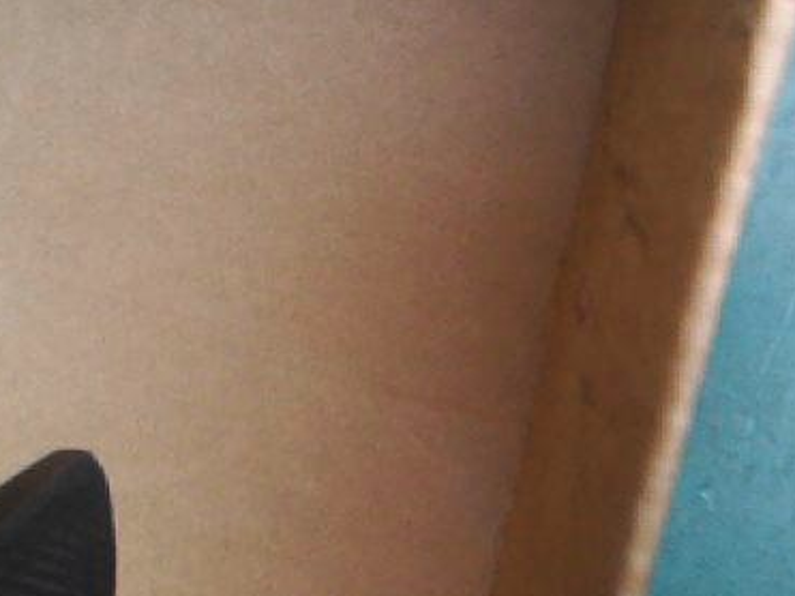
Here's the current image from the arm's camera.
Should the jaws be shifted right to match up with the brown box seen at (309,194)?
Nope.
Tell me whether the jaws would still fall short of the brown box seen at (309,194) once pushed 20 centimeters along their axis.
Nope.
